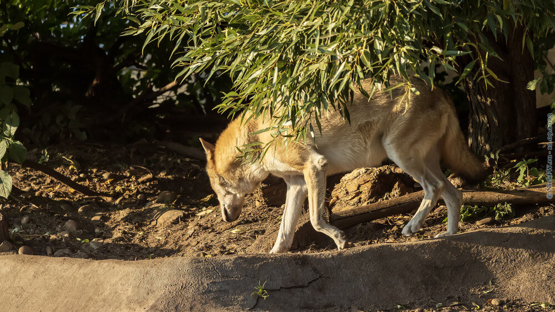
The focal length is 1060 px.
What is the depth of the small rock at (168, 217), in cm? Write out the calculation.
Opposite edges: (156, 224), (183, 211)
True size ≈ 38.6 cm
Size in the image = √((183 - 156)² + (224 - 211)²) = 30 px
Distance from the camera = focal length · true size / size in the image = 1060 · 38.6 / 30 = 1363.9 cm
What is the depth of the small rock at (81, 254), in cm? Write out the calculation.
Opposite edges: (71, 256), (89, 257)
True size ≈ 19.0 cm
Size in the image = √((89 - 71)² + (257 - 256)²) = 18 px
Distance from the camera = focal length · true size / size in the image = 1060 · 19.0 / 18 = 1118.9 cm
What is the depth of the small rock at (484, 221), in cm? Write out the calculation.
Opposite edges: (475, 224), (493, 219)
True size ≈ 20.7 cm
Size in the image = √((493 - 475)² + (224 - 219)²) = 19 px
Distance from the camera = focal length · true size / size in the image = 1060 · 20.7 / 19 = 1154.8 cm
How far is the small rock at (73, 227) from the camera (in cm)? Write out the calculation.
Opposite edges: (64, 226), (79, 226)
True size ≈ 18.7 cm
Size in the image = 79 - 64 = 15 px
Distance from the camera = focal length · true size / size in the image = 1060 · 18.7 / 15 = 1321.5 cm
